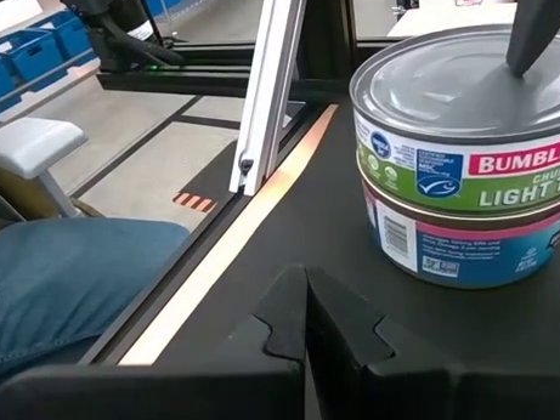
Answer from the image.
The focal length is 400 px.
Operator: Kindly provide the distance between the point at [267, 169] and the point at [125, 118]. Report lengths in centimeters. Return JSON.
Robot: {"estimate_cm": 234.9}
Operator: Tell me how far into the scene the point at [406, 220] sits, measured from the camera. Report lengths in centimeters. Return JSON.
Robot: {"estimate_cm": 15.0}
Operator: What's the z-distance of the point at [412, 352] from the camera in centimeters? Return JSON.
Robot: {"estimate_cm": 6.2}
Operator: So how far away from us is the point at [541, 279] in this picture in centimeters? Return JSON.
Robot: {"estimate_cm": 16.0}
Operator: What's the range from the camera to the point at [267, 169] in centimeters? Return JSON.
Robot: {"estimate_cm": 24.6}
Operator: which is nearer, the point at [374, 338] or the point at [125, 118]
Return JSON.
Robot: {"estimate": "point at [374, 338]"}
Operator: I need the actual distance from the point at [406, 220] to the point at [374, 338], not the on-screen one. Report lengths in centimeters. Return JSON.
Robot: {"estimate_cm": 9.1}
